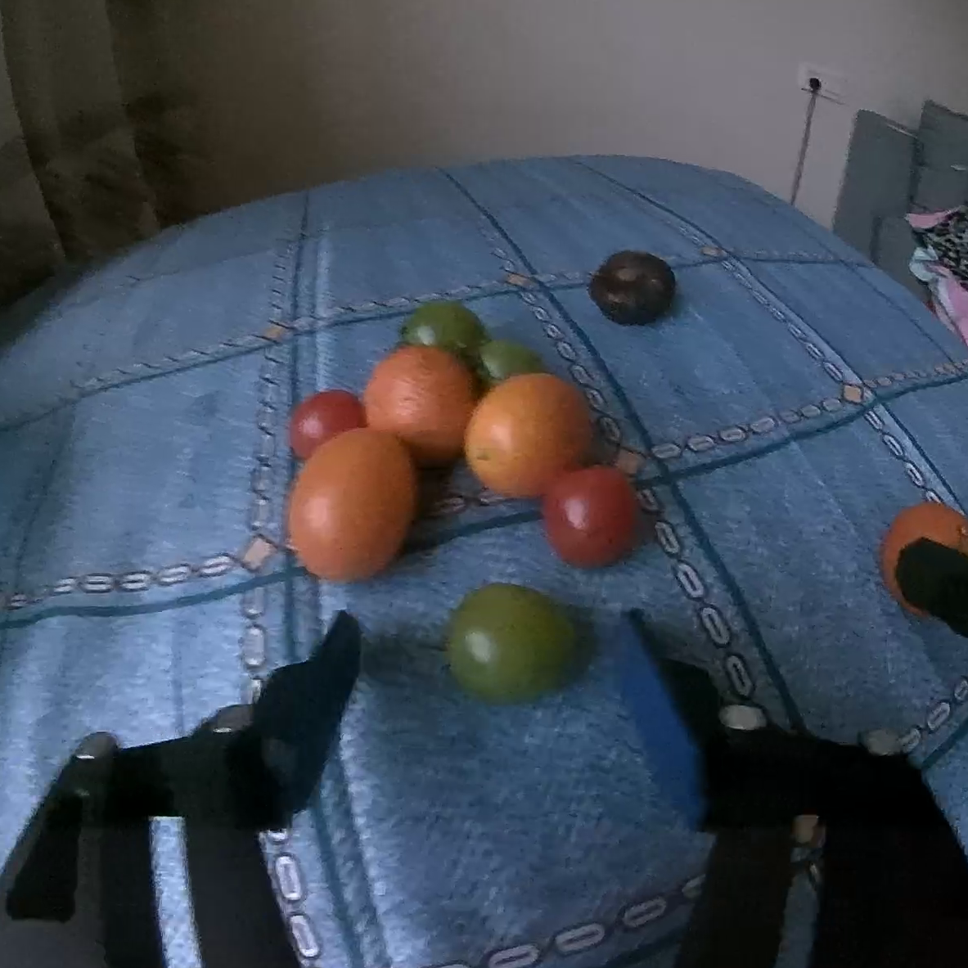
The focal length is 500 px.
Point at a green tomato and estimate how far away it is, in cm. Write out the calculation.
Position in the image: (510, 641)
Edges: (448, 666), (577, 618)
Apparent span = √((577 - 448)² + (666 - 618)²) = 138 px
True span ≈ 3.2 cm
Distance from the camera = focal length × true span / apparent span = 500 × 3.2 / 138 = 11.6 cm
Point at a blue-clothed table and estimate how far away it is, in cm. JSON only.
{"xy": [776, 382], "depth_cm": 19.3}
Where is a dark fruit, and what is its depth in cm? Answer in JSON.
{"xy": [630, 288], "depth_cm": 21.1}
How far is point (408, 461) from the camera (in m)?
0.140
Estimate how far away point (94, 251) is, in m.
0.488
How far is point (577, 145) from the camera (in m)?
0.953
